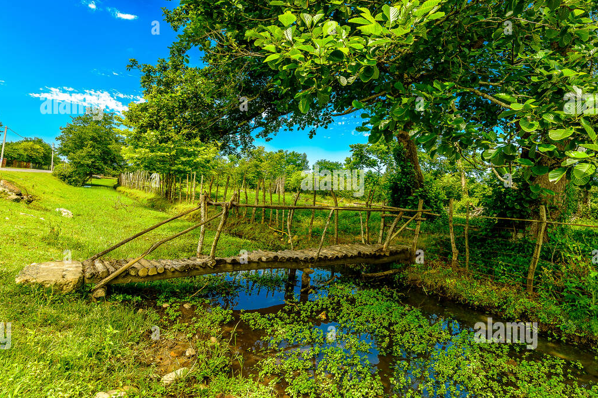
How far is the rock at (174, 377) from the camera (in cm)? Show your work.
Edge pixels: (161, 383), (187, 368)
Real size ≈ 36.3 cm
Size in the image = sqrt((187 - 161)^2 + (383 - 368)^2) = 30 px
Focal length ≈ 270 px
Distance from the camera = focal length * real size / size in the image = 270 * 36.3 / 30 = 326.7 cm
